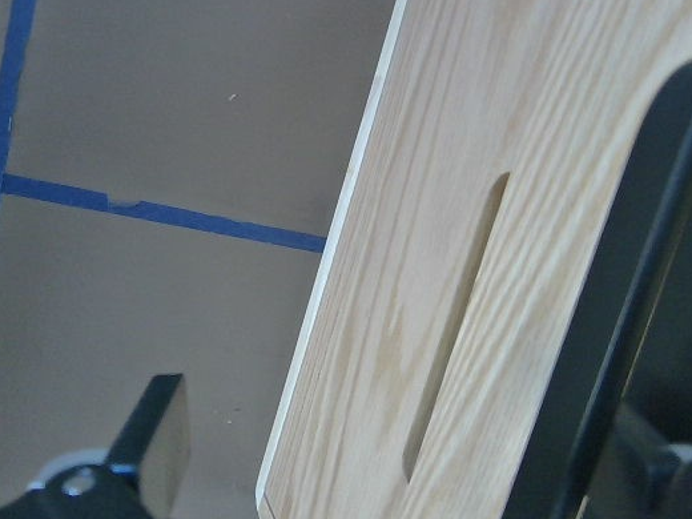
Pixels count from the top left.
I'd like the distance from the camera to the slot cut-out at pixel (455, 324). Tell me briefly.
In this image, the depth of the slot cut-out at pixel (455, 324) is roughly 23 cm.
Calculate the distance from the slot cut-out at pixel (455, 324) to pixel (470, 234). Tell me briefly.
The distance of the slot cut-out at pixel (455, 324) from pixel (470, 234) is about 3 cm.
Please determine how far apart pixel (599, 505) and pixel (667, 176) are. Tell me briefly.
Pixel (599, 505) and pixel (667, 176) sit about 7 cm from each other.
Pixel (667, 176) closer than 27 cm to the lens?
yes
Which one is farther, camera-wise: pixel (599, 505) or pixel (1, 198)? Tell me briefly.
Of pixel (599, 505) and pixel (1, 198), the one farther from the camera is pixel (1, 198).
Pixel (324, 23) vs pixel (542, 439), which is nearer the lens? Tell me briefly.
Comparing how far pixel (324, 23) and pixel (542, 439) are from the camera, the nearer is pixel (542, 439).
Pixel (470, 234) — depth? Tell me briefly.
The depth of pixel (470, 234) is 24 cm.
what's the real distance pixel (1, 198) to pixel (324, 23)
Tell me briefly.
Taking depth into account, pixel (1, 198) and pixel (324, 23) are 19 cm apart.
